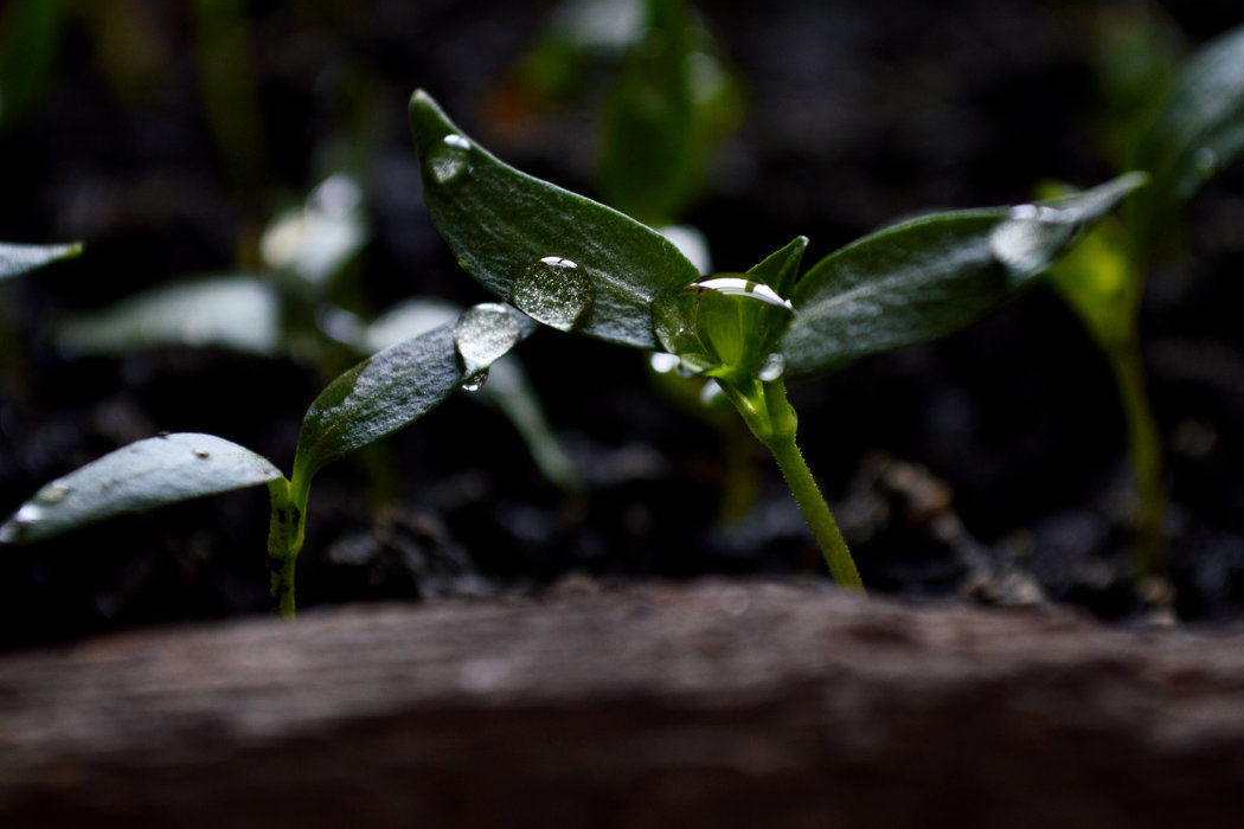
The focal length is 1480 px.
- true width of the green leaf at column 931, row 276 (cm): 0.7
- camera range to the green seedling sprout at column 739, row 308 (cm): 8.4
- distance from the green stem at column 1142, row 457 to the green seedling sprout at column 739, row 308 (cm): 4.1
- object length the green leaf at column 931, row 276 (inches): 0.9
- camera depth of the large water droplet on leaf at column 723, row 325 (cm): 8.4
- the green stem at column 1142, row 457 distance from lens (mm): 109
